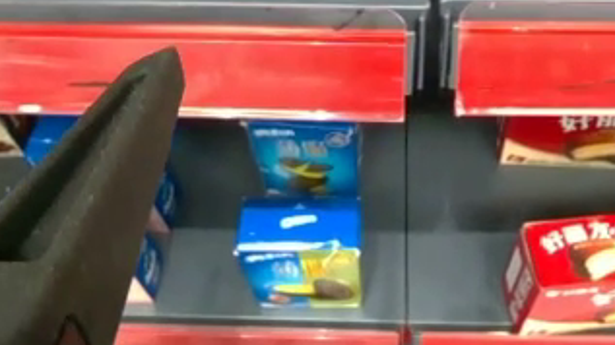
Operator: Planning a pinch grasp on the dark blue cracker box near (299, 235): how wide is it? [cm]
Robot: 9.8
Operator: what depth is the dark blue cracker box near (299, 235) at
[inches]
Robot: 19.6
